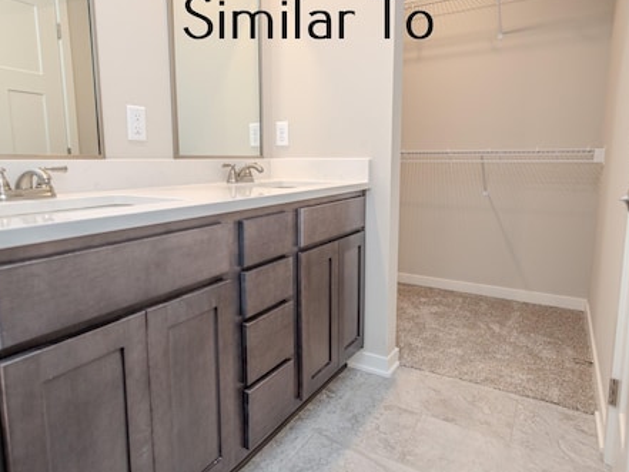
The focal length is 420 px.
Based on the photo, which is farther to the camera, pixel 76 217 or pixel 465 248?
pixel 465 248

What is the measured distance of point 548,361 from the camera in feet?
6.97

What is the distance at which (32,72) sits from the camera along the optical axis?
122 cm

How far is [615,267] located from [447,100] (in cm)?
178

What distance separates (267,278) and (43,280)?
2.21ft

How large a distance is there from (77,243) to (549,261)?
2.87m

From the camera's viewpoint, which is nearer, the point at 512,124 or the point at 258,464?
the point at 258,464

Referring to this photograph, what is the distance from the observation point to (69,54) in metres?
1.29

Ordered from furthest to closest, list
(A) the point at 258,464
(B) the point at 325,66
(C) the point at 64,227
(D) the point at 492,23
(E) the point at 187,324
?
(D) the point at 492,23, (B) the point at 325,66, (A) the point at 258,464, (E) the point at 187,324, (C) the point at 64,227

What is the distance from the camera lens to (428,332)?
2.46 m

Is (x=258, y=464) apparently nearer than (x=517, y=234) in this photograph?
Yes

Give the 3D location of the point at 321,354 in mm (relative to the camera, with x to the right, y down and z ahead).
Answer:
(27, 466, 1687)

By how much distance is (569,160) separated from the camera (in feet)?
8.63

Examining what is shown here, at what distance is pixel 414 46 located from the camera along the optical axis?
302 centimetres

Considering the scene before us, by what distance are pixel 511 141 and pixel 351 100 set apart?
4.84ft

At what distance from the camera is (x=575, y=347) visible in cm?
227

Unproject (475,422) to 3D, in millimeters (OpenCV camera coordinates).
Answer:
(619, 714, 1659)

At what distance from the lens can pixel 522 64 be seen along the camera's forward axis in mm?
2685

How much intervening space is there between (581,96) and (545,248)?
0.98 m

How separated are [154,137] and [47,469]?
3.75ft

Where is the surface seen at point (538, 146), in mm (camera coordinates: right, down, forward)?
(1452, -588, 2716)

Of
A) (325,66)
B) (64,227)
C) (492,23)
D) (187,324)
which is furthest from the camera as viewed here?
(492,23)

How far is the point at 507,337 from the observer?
2402mm
